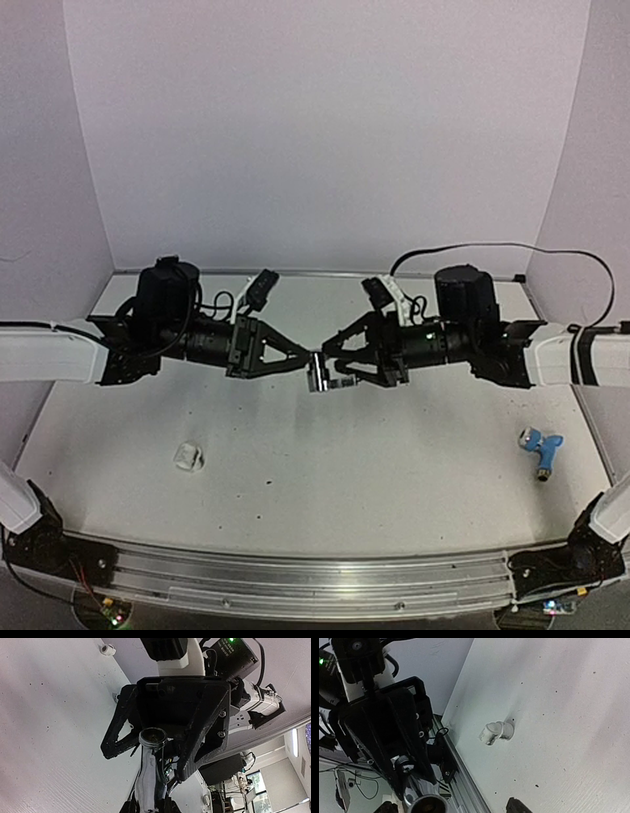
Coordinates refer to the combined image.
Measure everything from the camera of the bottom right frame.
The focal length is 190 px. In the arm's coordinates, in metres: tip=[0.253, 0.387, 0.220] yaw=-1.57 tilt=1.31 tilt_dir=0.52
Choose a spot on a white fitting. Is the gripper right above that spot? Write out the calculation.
White fitting: pixel (496, 731)
Where the gripper would land: (598, 793)
Error right in the picture ≈ -0.150 m
Error up in the picture ≈ 0.152 m
Picture right, in the arm's axes = (cos(yaw), sin(yaw)) = (cos(-1.57), sin(-1.57)) = (0.001, -1.000)
Picture up, in the arm's axes = (-sin(yaw), cos(yaw)) = (1.000, 0.001)
Move = error right · picture right + error up · picture up = -0.150 · (0.001, -1.000) + 0.152 · (1.000, 0.001) = (0.152, 0.150) m
Goal = tip + move = (0.253, 0.387) + (0.152, 0.150) = (0.405, 0.537) m
Distance to move = √(0.152² + 0.150²) = 0.214 m
Lined up (within 0.02 m)? 0.214 ≥ 0.02, so no
